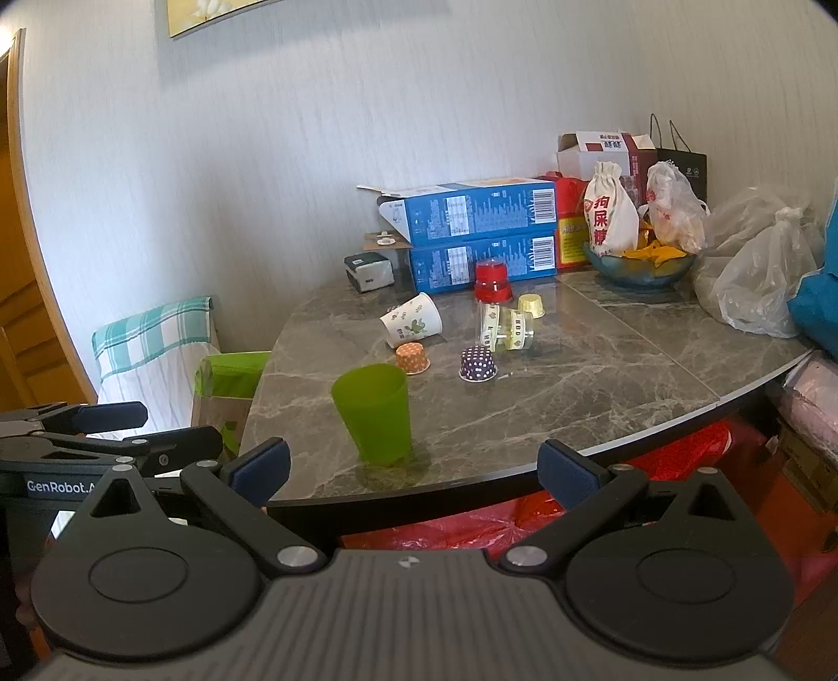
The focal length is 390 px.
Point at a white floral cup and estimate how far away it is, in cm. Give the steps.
Position in the image: (414, 320)
Edges: (386, 328), (437, 310)
Span in the image = √((437 - 386)² + (328 - 310)²) = 54 px
Physical span ≈ 7.8 cm
Depth = focal length × physical span / span in the image = 390 × 7.8 / 54 = 56.3 cm
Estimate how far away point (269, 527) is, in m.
0.062
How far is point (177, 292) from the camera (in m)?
0.938
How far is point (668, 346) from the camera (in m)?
0.452
